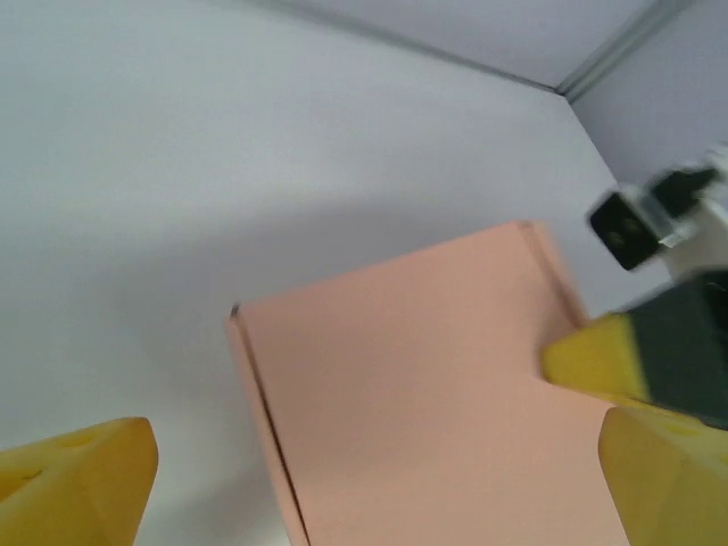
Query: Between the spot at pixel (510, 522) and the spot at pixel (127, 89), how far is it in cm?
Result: Approx. 34 cm
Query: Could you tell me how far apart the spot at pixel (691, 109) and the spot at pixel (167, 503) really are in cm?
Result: Approx. 81 cm
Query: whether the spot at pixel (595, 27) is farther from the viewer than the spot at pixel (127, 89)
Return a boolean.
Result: True
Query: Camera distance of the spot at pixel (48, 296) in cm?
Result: Approx. 22 cm
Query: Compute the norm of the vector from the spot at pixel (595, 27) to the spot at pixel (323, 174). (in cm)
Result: Approx. 58 cm
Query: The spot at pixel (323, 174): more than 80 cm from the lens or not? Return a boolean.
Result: False
